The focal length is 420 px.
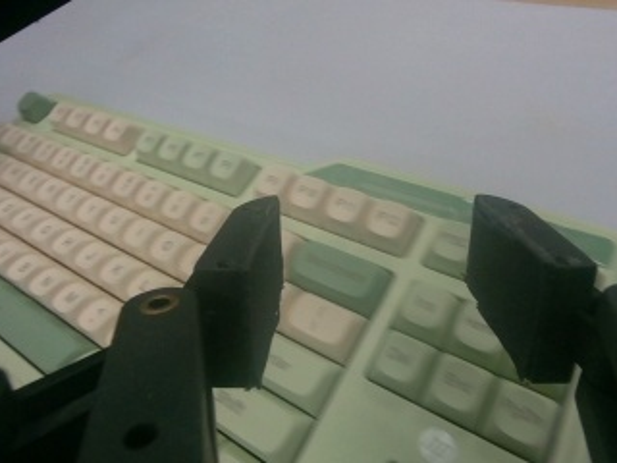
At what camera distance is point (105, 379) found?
6.1 cm

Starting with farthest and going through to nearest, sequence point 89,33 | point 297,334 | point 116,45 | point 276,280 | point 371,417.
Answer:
point 89,33 → point 116,45 → point 297,334 → point 371,417 → point 276,280

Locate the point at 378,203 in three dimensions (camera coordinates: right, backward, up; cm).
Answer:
(2.8, -16.2, 1.1)

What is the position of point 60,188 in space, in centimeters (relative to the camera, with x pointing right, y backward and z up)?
(-13.0, -23.4, 2.3)

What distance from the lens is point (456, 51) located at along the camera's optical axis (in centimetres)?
28.2

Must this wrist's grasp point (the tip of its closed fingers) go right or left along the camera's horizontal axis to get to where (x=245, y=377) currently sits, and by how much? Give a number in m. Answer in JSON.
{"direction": "left", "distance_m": 0.031}

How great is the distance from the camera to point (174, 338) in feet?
0.224

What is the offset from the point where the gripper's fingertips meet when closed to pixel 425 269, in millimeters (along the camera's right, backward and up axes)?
(24, -39, -7)

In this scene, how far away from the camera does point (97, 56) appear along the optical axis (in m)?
0.407

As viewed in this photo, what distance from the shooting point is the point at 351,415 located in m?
0.128

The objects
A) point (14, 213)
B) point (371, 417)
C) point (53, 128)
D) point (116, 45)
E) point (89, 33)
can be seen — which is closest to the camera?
point (371, 417)

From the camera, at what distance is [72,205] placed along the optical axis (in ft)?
0.730

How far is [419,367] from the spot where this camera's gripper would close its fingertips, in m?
0.042

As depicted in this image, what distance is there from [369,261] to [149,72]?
0.984ft

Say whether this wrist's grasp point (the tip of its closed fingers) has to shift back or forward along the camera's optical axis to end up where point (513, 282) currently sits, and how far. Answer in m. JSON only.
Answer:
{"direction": "back", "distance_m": 0.034}

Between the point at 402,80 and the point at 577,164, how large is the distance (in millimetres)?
126

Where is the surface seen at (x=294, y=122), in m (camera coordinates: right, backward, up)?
(-0.009, -0.275, 0.071)

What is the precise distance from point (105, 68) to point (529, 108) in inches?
13.88

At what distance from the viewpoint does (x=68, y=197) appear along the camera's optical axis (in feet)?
0.745

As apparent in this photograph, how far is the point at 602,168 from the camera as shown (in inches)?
7.60

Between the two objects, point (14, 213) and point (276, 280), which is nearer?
point (276, 280)

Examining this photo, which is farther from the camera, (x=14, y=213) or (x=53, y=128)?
(x=53, y=128)

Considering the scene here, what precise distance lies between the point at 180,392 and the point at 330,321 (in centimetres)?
9.1

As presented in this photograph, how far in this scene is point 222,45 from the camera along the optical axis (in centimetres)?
36.6

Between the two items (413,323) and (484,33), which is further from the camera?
(484,33)

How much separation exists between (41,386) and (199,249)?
0.113m

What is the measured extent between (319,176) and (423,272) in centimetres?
6.9
